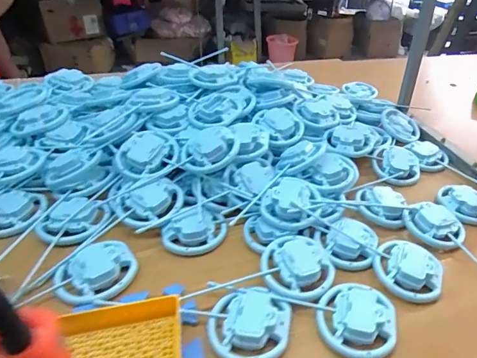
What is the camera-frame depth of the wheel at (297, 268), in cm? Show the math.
Opposite edges: (259, 268), (335, 268)
Physical span across the view ≈ 10.8 cm
Span in pixels = 335 - 259 = 76 px
Focal length ≈ 370 px
Depth = focal length * physical span / span in pixels = 370 * 10.8 / 76 = 52.6 cm
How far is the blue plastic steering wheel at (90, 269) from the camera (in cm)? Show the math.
Opposite edges: (61, 301), (129, 248)
Physical span across the view ≈ 11.7 cm
Span in pixels = sqrt((129 - 61)^2 + (301 - 248)^2) = 86 px
Depth = focal length * physical span / span in pixels = 370 * 11.7 / 86 = 50.3 cm
